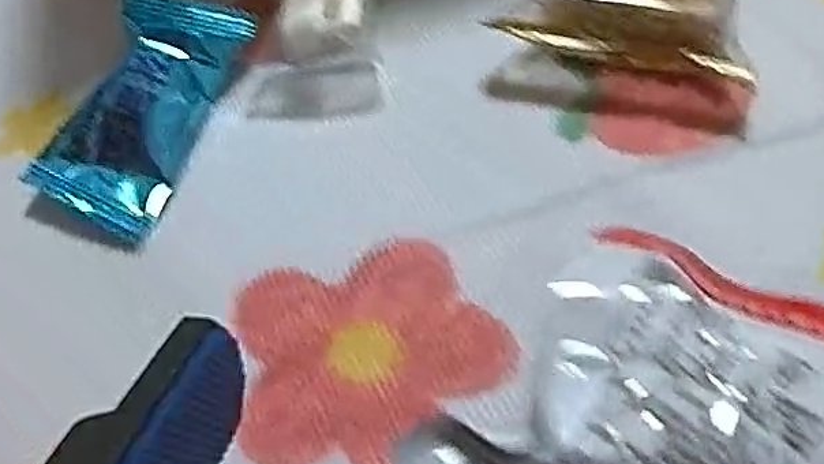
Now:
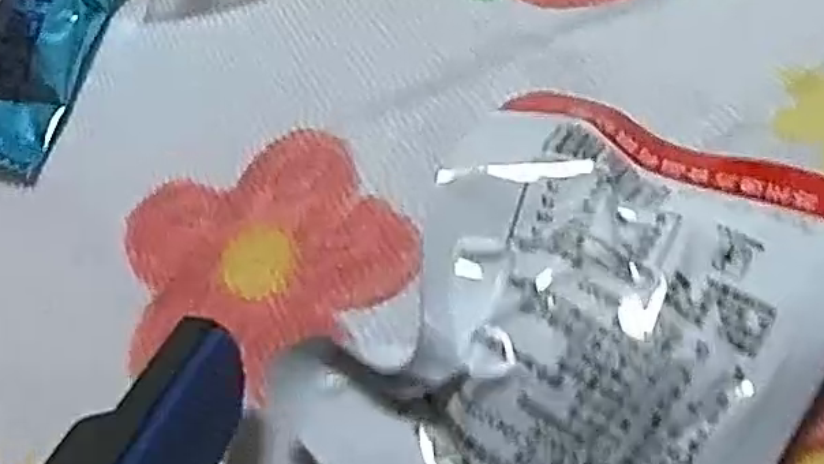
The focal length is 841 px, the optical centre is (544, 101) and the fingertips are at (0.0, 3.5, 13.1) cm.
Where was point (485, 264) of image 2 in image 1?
[584, 367]
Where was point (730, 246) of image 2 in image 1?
[787, 366]
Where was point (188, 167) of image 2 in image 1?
[296, 258]
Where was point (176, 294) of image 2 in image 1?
[285, 372]
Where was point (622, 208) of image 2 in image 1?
[702, 330]
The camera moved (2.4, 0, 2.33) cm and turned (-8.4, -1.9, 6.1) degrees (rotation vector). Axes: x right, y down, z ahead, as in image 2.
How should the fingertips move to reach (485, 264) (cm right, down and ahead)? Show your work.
In image 1: (584, 367)
Lens distortion: small
With the camera's turn undone = (584, 367) rotated by (8.4, 1.9, -6.1) degrees = (631, 230)
Disparity in x = 631 - 485 = 146 px
Pixels from centre = 631 - 544 = 87 px
Depth = (focal length * move right - pixels from centre * move ahead) / disparity = (841 * 2.4 - 87 * 2.33) / 146 = (2018.4 - 202.71) / 146 = 1815.69 / 146 = 12.4 cm
Right of the camera = (x - centre x) * depth / focal length = (485 - 544) * 12.4 / 841 = -0.9 cm
Down from the camera = (y - centre y) * depth / focal length = (264 - 101) * 12.4 / 841 = 2.4 cm
Offset = (right, down, depth) - fingertips = (-0.9, 2.4, 12.4) - (0.0, 3.5, 13.1) = (-0.9, -1.1, -0.7) cm
Is that point where the fingertips would close? maybe
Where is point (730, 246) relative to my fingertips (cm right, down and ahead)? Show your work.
In image 1: (787, 366)
Lens distortion: too large to triangulate
Depth by eye ≈ 11.2 cm
Right of the camera = (x - centre x) * depth / focal length = (730 - 544) * 11.2 / 841 = 2.5 cm
Down from the camera = (y - centre y) * depth / focal length = (246 - 101) * 11.2 / 841 = 1.9 cm
Offset = (right, down, depth) - fingertips = (2.5, 1.9, 11.2) - (0.0, 3.5, 13.1) = (2.5, -1.6, -1.9) cm
Is that point where the fingertips would close? no
